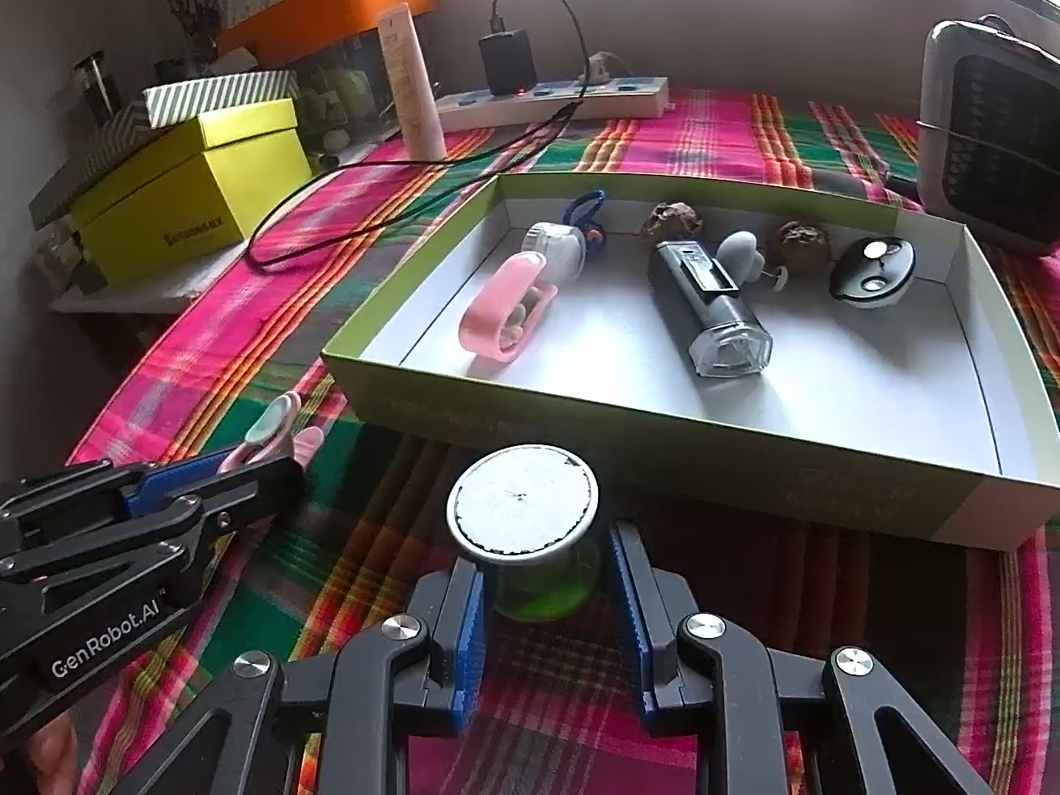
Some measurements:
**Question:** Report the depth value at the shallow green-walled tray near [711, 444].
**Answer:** 0.118 m

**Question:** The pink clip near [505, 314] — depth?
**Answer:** 0.177 m

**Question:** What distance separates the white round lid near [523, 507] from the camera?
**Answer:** 0.106 m

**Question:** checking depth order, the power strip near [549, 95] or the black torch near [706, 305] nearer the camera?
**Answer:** the black torch

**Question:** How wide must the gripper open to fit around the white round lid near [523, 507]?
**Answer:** 0.034 m

